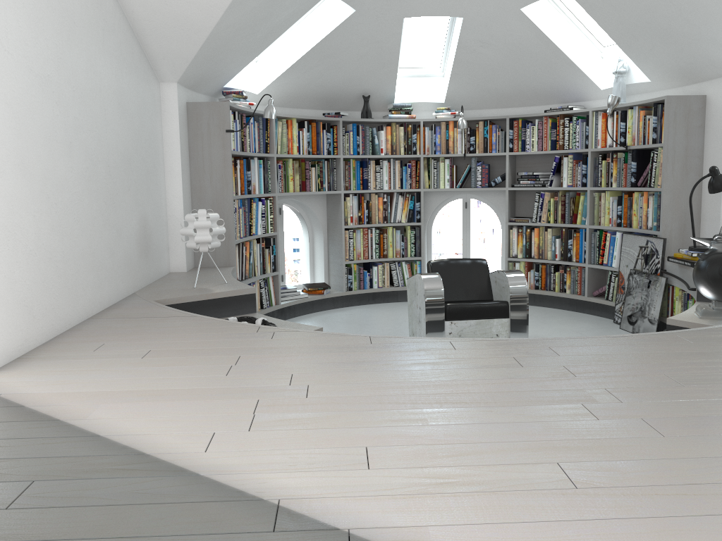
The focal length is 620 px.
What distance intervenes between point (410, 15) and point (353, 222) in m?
2.21

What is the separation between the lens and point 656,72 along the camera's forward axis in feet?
18.3

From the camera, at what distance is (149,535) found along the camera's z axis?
127 cm

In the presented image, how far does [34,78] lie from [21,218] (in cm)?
65

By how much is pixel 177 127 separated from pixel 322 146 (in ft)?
6.71

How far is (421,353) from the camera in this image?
2.55 m

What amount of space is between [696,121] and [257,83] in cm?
397

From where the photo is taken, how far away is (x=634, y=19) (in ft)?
16.3

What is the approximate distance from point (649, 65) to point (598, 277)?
210cm

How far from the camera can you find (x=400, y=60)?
19.6 meters

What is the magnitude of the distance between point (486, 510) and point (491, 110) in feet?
20.6

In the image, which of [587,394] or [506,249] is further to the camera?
[506,249]

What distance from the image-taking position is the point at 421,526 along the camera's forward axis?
4.24ft

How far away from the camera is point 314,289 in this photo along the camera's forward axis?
22.0 feet

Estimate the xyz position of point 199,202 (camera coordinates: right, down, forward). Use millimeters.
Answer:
(-1339, -410, 5194)

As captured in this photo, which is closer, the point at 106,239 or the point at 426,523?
the point at 426,523

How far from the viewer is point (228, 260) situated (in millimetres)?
5250

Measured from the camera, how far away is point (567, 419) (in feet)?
6.03

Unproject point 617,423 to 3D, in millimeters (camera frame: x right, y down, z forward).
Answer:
(740, 495, 1804)

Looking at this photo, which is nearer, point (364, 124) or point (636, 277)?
point (636, 277)

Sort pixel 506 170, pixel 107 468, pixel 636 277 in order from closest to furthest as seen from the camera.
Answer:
pixel 107 468 < pixel 636 277 < pixel 506 170

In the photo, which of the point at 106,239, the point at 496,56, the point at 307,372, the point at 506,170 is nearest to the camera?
the point at 307,372

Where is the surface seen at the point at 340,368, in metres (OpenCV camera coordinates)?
(-0.08, 0.44, 2.38)
